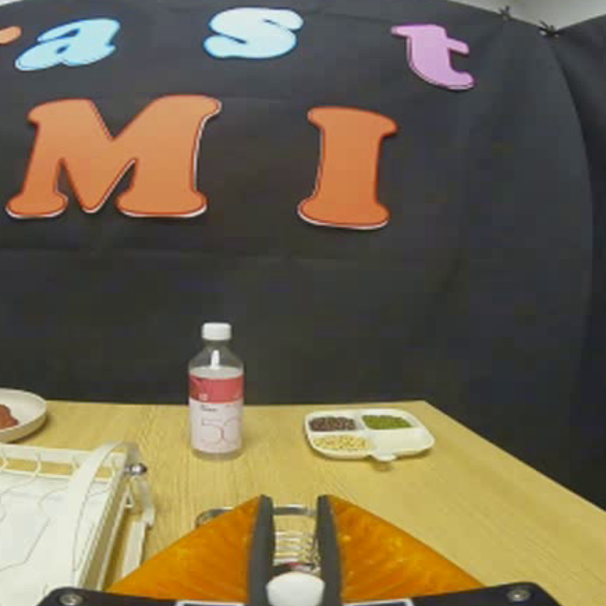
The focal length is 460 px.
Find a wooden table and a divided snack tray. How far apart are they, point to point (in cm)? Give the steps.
Wooden table: pixel (492, 507), depth ~ 40.1 cm
Divided snack tray: pixel (368, 433), depth ~ 56.4 cm
Gap across the image ~ 11.9 cm
Depth gap = 56.4 - 40.1 = 16.3 cm
Straight-line distance = sqrt(gap across the image**2 + depth gap**2) = sqrt(11.9**2 + 16.3**2) = 20.2 cm
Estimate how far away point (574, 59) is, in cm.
69.1
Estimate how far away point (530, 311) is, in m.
0.779
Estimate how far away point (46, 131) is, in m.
0.653
